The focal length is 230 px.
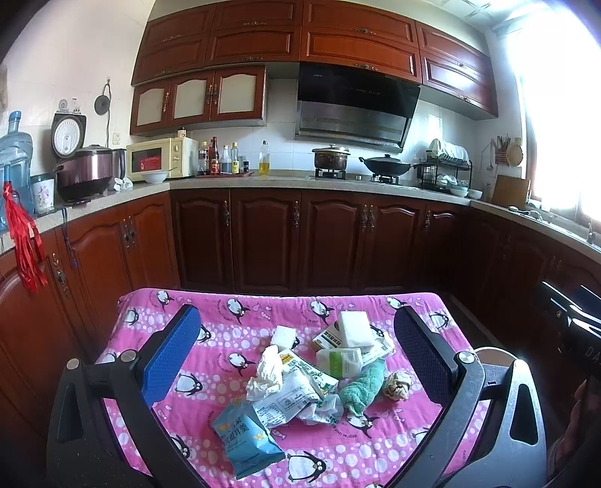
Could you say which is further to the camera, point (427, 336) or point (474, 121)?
point (474, 121)

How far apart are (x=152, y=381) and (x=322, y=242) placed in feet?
4.372

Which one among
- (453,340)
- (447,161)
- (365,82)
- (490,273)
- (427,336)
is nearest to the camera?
(427,336)

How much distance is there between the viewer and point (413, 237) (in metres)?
1.383

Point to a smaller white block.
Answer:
(284, 335)

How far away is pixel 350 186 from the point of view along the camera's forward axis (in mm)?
1258

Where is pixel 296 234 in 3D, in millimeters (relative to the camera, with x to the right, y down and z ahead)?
(-5, -63, 1356)

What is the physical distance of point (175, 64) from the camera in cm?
111.4

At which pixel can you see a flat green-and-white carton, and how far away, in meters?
(331, 338), 0.438 meters

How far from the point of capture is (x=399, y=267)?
4.786ft

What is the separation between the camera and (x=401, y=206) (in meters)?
1.312

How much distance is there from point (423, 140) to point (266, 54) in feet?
4.835

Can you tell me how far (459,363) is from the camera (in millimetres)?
63

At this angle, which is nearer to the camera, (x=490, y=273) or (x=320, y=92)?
(x=490, y=273)

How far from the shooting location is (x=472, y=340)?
41.93 inches

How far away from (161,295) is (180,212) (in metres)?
0.915

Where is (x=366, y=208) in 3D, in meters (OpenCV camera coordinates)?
(0.411, -0.217, 1.313)

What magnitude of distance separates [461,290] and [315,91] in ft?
5.857

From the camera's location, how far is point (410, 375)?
1.176ft
